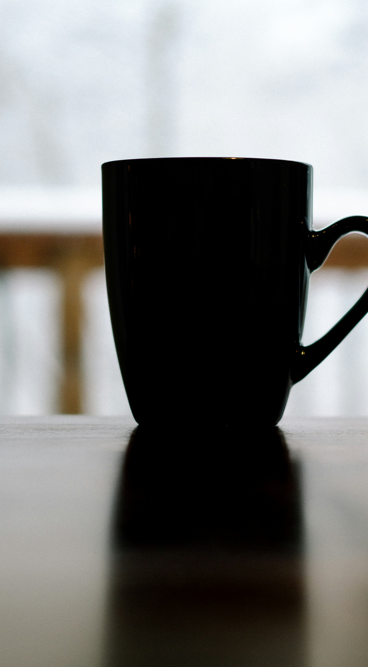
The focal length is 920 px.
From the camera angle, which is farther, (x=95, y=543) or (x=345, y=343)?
(x=345, y=343)

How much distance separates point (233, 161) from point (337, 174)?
5.83ft

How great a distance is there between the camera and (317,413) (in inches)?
83.2

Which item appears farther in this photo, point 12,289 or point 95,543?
point 12,289

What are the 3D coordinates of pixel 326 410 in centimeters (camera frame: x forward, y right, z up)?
(212, 33, -18)

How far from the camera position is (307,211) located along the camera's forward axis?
430mm

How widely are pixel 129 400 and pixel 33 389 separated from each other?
1.67m

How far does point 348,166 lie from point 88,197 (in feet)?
2.00

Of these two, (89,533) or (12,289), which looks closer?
(89,533)

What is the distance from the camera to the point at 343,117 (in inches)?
83.4

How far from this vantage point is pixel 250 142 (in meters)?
2.15

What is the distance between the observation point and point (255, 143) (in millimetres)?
2152

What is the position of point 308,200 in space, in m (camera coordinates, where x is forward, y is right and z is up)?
(0.43, 0.06, 0.06)

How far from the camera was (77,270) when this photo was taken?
1887mm

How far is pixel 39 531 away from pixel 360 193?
200 cm

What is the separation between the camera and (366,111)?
2119 mm

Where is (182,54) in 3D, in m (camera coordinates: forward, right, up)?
(2.16, 0.00, 0.65)

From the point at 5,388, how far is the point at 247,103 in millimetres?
862

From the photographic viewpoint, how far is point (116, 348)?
0.43 metres

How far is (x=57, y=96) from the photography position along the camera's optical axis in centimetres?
216

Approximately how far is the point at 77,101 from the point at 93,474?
198cm
